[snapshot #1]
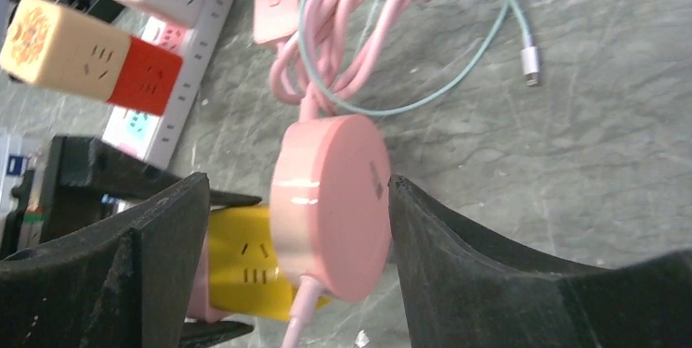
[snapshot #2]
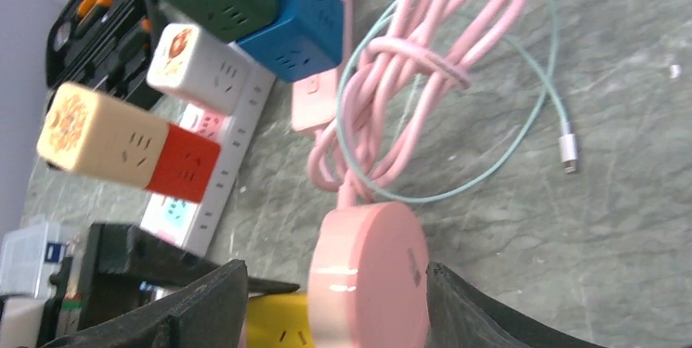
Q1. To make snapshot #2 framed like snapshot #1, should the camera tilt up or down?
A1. down

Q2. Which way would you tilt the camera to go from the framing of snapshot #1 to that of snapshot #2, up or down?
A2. up

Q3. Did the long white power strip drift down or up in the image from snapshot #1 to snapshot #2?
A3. down

